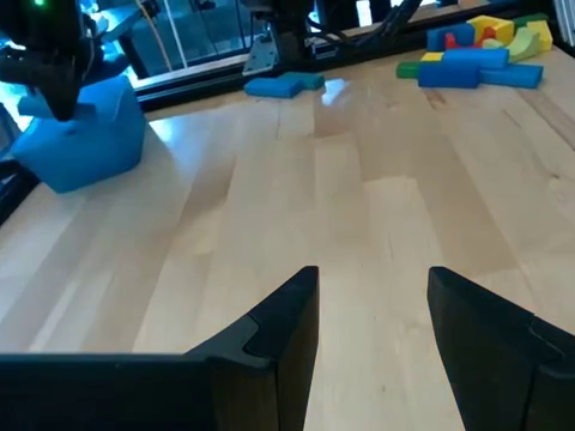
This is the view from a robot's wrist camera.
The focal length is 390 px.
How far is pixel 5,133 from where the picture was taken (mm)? 2722mm.
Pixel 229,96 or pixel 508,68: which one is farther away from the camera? Pixel 229,96.
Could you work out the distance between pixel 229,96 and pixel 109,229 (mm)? 291mm.
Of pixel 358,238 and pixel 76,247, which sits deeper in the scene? Pixel 76,247.
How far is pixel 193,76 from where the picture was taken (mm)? 674mm.
